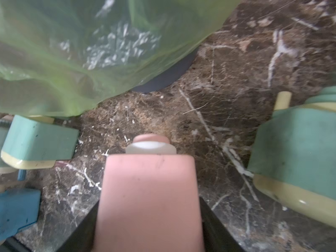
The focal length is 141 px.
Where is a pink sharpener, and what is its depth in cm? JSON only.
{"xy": [150, 191], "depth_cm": 7.0}
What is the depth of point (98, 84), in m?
0.121
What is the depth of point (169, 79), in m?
0.198
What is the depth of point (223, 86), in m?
0.187
